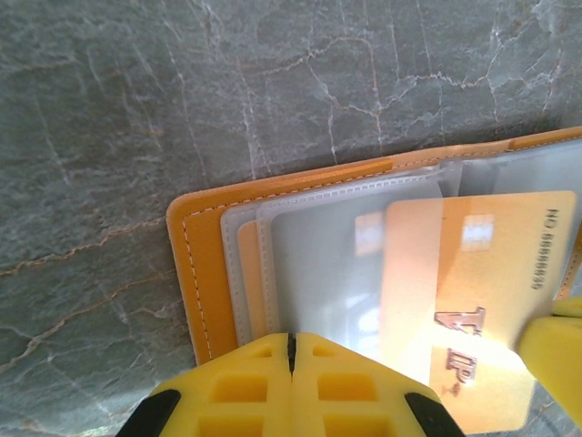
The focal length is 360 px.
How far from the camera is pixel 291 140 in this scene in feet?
0.275

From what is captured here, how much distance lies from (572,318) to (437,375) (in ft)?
0.140

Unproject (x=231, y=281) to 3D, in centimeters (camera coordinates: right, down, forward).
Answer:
(-1.3, 1.4, 8.3)

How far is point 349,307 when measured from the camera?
0.096 metres

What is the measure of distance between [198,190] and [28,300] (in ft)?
0.131

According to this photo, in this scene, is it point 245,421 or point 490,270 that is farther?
point 490,270

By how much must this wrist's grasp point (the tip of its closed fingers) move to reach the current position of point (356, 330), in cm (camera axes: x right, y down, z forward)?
(1.8, -0.4, 0.6)

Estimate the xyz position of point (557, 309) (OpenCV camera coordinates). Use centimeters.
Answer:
(8.4, 2.8, 10.9)

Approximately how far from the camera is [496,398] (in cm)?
11.8

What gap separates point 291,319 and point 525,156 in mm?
84

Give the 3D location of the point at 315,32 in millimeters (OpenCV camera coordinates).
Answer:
(6, -41, 77)

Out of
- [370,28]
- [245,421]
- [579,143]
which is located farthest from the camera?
[579,143]

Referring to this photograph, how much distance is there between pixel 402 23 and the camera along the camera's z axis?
0.282 ft

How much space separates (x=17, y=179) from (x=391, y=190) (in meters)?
0.079

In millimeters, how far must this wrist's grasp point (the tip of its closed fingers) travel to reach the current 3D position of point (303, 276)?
22

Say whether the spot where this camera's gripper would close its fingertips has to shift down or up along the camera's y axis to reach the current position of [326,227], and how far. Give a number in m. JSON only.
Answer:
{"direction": "up", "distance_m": 0.033}

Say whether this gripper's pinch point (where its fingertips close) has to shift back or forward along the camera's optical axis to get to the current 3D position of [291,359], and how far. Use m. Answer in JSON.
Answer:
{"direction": "back", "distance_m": 0.018}

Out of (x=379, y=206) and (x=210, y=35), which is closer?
(x=210, y=35)

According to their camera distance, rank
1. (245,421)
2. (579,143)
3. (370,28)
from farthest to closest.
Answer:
1. (579,143)
2. (370,28)
3. (245,421)

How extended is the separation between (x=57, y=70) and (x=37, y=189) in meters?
0.021

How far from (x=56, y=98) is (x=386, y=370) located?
3.10 inches

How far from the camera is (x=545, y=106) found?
4.77 inches

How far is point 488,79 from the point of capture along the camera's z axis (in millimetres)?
105

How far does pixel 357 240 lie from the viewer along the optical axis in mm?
91

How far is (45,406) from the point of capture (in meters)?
0.079

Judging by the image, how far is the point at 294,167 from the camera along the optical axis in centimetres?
8.6

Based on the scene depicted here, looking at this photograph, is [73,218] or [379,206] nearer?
[73,218]
